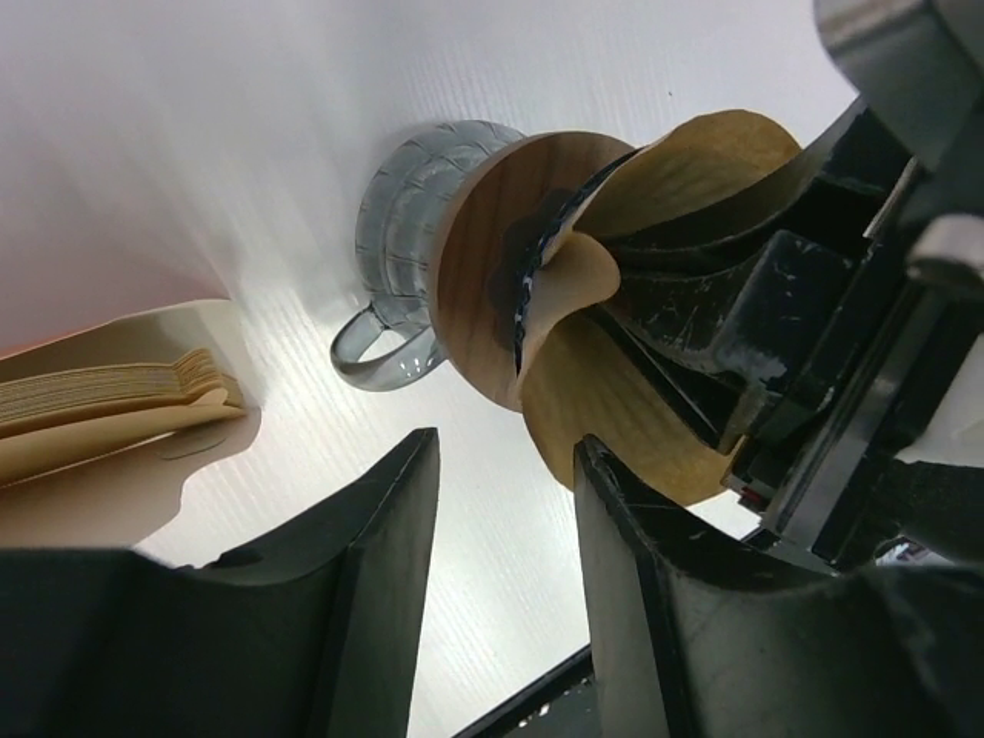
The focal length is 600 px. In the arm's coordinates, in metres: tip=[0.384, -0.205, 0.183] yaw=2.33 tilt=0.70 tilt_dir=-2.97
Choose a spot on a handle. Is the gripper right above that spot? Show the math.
Handle: at (388, 372)
Going straight down, the gripper lands at: (411, 363)
Offset right in the image ≈ -0.008 m
Offset up in the image ≈ -0.004 m
Image right, in the arm's axes = (cos(yaw), sin(yaw)) = (cos(2.33), sin(2.33)) = (-0.688, 0.725)
Image up, in the arm's axes = (-sin(yaw), cos(yaw)) = (-0.725, -0.688)
Move = offset right × image right + offset up × image up = -0.008 × (-0.688, 0.725) + (-0.004) × (-0.725, -0.688) = (0.008, -0.003) m
New position = tip + move = (0.384, -0.205) + (0.008, -0.003) = (0.392, -0.208) m
Distance to move = √(0.008² + (-0.003)²) = 0.009 m
Lined up (within 0.02 m)? 0.009 < 0.02, so yes
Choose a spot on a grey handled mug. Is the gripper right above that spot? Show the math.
Grey handled mug: at (408, 196)
Going straight down, the gripper lands at: (411, 363)
Offset right in the image ≈ 0.013 m
Offset up in the image ≈ 0.058 m
Image right, in the arm's axes = (cos(yaw), sin(yaw)) = (cos(2.33), sin(2.33)) = (-0.688, 0.725)
Image up, in the arm's axes = (-sin(yaw), cos(yaw)) = (-0.725, -0.688)
Move = offset right × image right + offset up × image up = 0.013 × (-0.688, 0.725) + 0.058 × (-0.725, -0.688) = (-0.051, -0.030) m
New position = tip + move = (0.384, -0.205) + (-0.051, -0.030) = (0.333, -0.235) m
Distance to move = √((-0.051)² + (-0.030)²) = 0.059 m
Lined up (within 0.02 m)? 0.059 ≥ 0.02, so no
